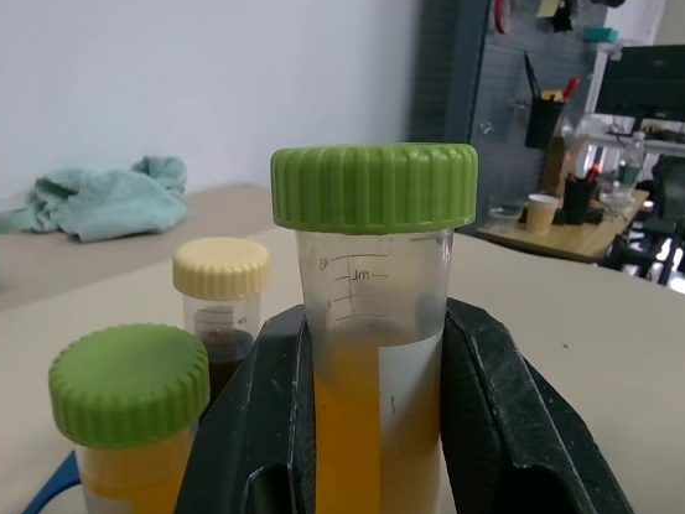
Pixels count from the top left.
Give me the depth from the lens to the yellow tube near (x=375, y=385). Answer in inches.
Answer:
3.1 in
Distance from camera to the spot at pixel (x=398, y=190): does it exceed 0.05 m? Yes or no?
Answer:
Yes
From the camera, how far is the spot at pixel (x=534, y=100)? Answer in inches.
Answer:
49.2 in
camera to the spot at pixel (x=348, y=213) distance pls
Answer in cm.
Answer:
7.1 cm
